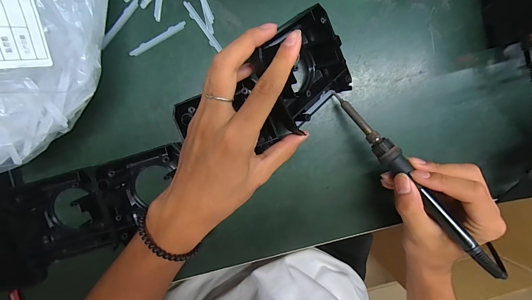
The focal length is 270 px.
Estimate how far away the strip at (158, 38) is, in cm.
28.0
